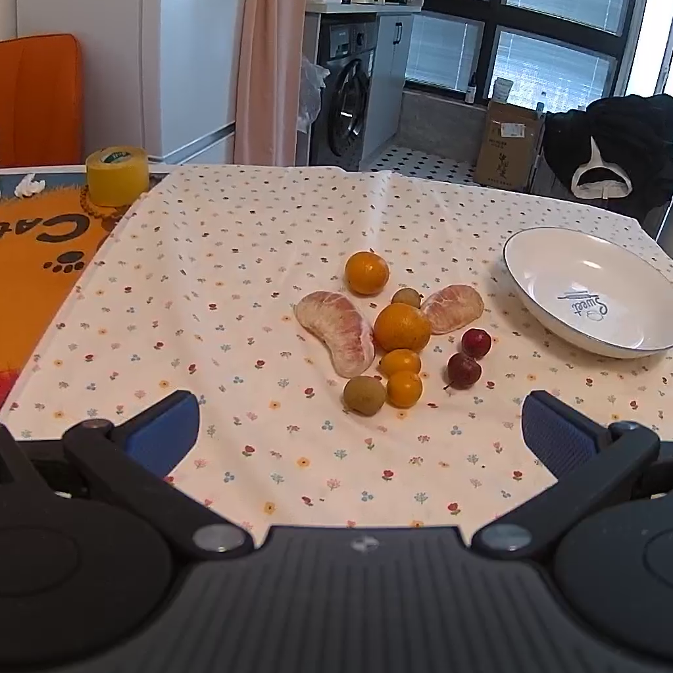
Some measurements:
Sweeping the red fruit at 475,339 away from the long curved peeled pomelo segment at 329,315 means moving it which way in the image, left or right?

right

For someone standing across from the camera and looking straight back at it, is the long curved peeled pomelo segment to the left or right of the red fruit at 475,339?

right

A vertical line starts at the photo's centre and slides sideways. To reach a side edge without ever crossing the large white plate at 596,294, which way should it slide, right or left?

left

